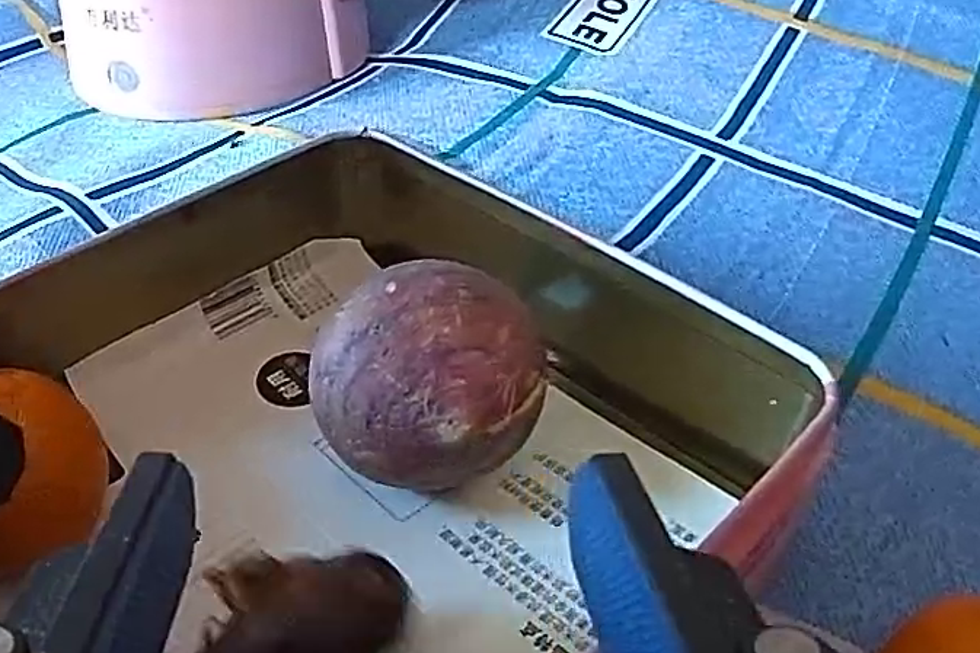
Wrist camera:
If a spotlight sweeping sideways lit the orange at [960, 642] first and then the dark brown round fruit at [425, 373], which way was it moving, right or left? left
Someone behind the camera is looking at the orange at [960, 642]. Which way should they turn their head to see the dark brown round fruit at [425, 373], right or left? left
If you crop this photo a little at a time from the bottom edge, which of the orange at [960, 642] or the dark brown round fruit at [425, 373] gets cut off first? the orange
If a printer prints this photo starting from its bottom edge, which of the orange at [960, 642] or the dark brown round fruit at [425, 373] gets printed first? the orange
